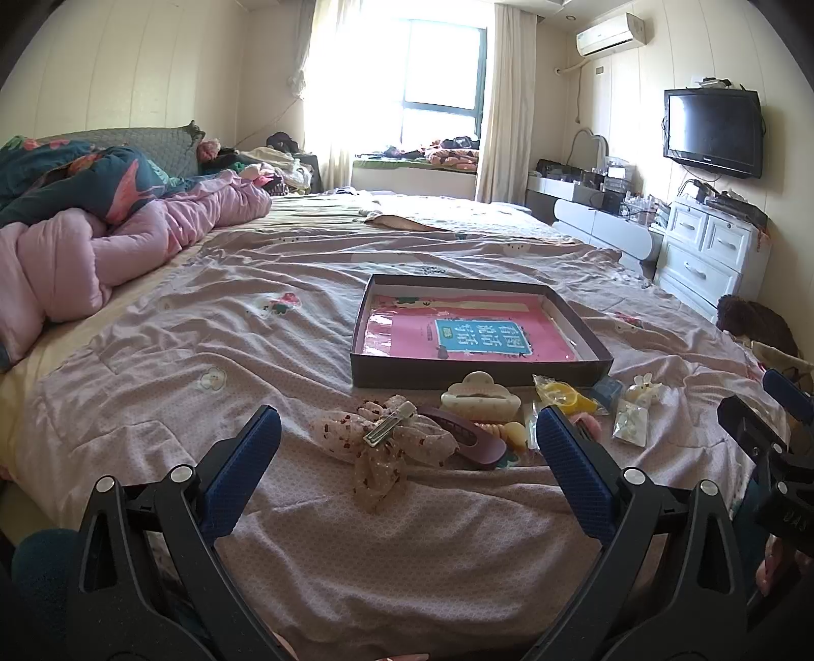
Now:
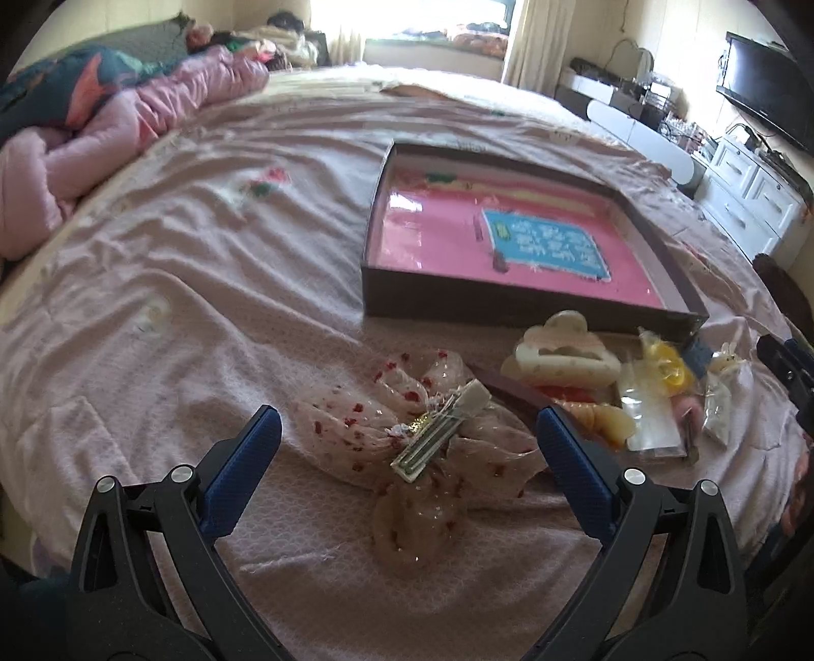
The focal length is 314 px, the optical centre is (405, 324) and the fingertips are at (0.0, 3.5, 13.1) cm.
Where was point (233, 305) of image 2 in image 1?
[272, 377]
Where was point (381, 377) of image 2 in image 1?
[361, 407]
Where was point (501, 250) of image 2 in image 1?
[445, 345]
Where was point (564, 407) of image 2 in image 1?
[476, 425]
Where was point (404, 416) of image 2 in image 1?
[371, 420]
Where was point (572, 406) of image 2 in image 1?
[481, 425]
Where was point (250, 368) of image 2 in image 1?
[285, 408]
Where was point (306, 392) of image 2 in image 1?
[318, 418]
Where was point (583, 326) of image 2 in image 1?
[490, 380]
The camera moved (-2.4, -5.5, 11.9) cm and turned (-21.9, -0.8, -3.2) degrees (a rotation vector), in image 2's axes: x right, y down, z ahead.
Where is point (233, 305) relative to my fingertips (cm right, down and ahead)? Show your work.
In image 1: (272, 377)
Lens distortion: too large to triangulate
Depth by eye ≈ 17.2 cm
Right of the camera ≈ -10.6 cm
Down from the camera ≈ -1.1 cm
Offset = (right, down, depth) − fingertips = (-10.6, -1.1, 17.2) − (0.0, 3.5, 13.1) = (-10.6, -4.6, 4.1) cm
Between the fingers? no
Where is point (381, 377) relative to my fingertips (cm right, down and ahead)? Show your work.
In image 1: (361, 407)
Lens distortion: small
With the camera's turn undone = (361, 407) rotated by (21.9, 0.8, 3.2) degrees = (365, 283)
Shift in y = 283 − 377 = -94 px
Pixels from centre = 283 − 324 = -41 px
Depth = (focal length × move down − pixels from centre × move ahead) / shift = (314 × (-5.5) − (-41) × 11.9) / (-94) = (-1727 − (-487.9)) / (-94) = -1239.1 / (-94) = 13.2 cm
Right of the camera = (x − centre x) × depth / focal length = (381 − 405) × 13.2 / 314 = -1.0 cm
Down from the camera = (y − centre y) × depth / focal length = (377 − 324) × 13.2 / 314 = 2.2 cm
Offset = (right, down, depth) − fingertips = (-1.0, 2.2, 13.2) − (0.0, 3.5, 13.1) = (-1.0, -1.3, 0.1) cm
Between the fingers? maybe
